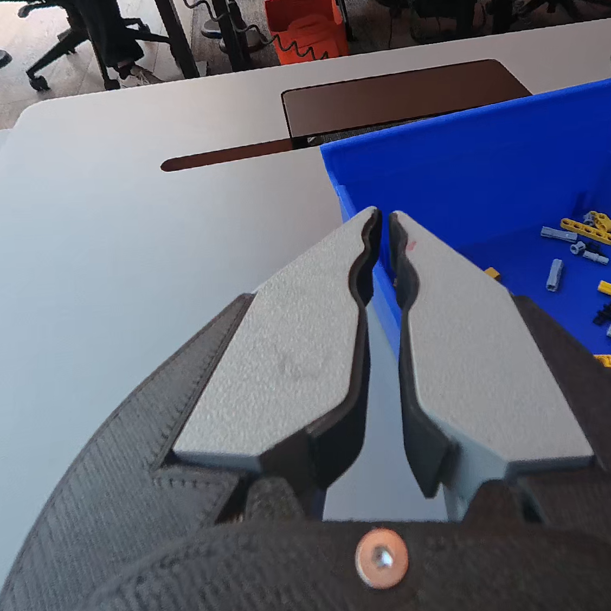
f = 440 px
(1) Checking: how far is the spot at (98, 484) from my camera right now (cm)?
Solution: Roughly 7.1 cm.
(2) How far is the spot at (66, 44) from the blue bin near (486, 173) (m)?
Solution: Roughly 2.453 m.
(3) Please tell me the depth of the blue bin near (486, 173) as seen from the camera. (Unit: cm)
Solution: Roughly 25.3 cm.
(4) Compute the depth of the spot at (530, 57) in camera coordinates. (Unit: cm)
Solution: Roughly 44.5 cm.
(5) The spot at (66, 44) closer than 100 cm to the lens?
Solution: No.
